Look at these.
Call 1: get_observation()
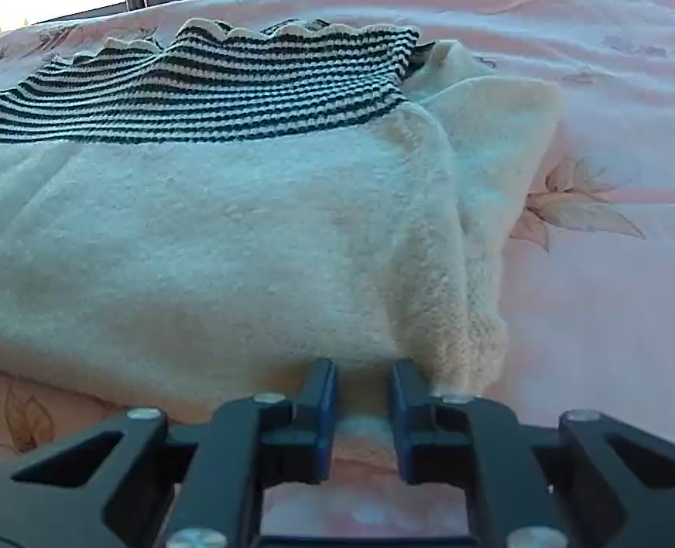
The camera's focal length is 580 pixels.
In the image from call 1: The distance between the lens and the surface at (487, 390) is 6.5 in.
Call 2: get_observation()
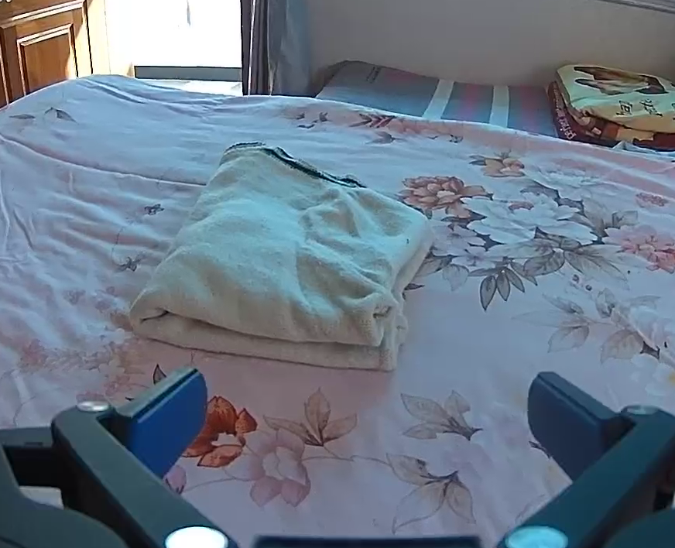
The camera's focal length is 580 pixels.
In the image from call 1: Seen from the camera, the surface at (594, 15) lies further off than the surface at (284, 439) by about 10.2 in.
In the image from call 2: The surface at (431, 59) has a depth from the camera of 86.4 in.
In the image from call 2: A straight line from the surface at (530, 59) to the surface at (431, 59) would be 15.8 in long.
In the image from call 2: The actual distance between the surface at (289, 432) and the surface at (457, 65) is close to 82.7 in.
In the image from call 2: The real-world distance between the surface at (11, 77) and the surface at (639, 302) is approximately 95.0 in.
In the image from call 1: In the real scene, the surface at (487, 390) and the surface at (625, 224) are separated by 3.7 in, point to point.
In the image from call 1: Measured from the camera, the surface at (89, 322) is 7.4 in away.
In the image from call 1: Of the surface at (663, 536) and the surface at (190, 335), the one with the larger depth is the surface at (190, 335).
